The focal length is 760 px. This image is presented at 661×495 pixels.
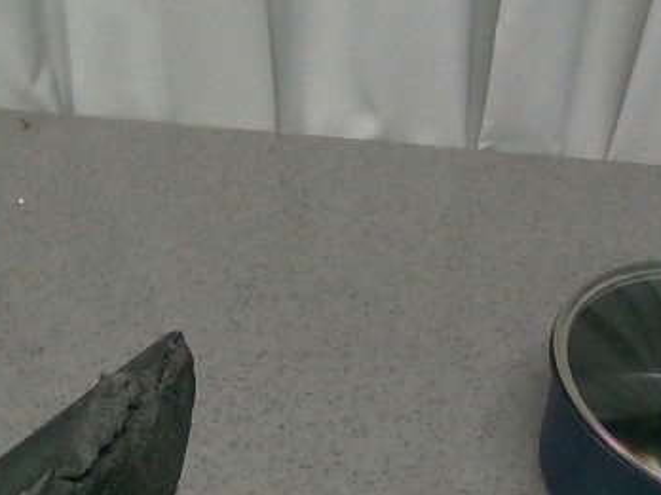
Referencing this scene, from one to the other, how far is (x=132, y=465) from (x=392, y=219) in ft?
1.798

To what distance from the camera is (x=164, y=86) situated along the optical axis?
2.449ft

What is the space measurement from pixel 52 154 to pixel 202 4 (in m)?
0.191

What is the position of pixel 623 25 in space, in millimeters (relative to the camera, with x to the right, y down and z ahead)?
(258, -196, 635)

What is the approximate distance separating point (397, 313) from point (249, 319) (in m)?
0.101

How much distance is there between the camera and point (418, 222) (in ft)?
2.038

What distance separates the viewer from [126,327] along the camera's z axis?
1.726ft

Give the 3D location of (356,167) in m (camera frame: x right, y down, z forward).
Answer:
(0.025, -0.073, 0.694)

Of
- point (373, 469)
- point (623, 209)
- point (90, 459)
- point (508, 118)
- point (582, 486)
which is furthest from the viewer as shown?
point (508, 118)

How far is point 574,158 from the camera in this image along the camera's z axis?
2.317ft

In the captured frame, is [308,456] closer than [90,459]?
No

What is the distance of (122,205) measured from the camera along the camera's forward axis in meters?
0.648

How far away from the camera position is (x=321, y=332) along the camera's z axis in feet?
1.692

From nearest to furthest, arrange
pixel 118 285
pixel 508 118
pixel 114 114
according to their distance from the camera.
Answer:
pixel 118 285 < pixel 508 118 < pixel 114 114

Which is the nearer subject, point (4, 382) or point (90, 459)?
point (90, 459)

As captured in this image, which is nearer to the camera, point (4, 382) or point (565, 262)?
point (4, 382)

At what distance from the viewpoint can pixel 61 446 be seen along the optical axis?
0.261ft

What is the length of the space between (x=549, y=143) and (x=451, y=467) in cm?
38.7

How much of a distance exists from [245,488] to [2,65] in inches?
21.10

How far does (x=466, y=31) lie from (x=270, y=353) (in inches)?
13.38

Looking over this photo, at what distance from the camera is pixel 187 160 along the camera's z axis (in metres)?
0.706

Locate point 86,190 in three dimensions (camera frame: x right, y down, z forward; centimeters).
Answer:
(-20.2, -4.9, 66.8)

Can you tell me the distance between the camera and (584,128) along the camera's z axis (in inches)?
27.36
